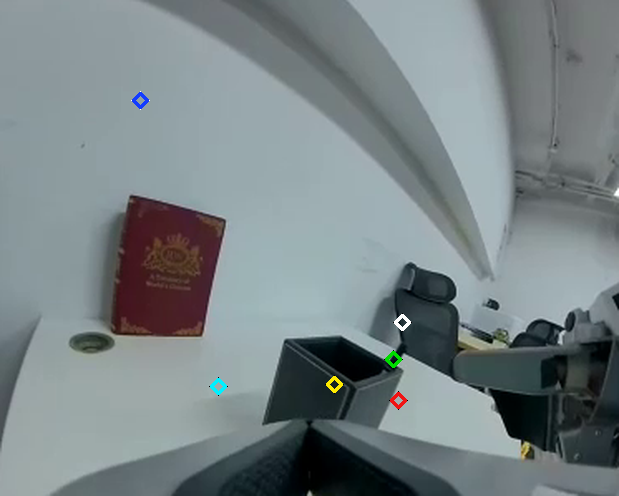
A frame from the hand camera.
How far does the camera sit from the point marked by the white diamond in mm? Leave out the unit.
963
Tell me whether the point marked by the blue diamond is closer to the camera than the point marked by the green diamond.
No
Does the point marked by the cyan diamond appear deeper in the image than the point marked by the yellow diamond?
Yes
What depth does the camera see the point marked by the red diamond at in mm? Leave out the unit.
362
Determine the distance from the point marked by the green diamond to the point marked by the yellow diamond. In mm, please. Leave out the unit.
77
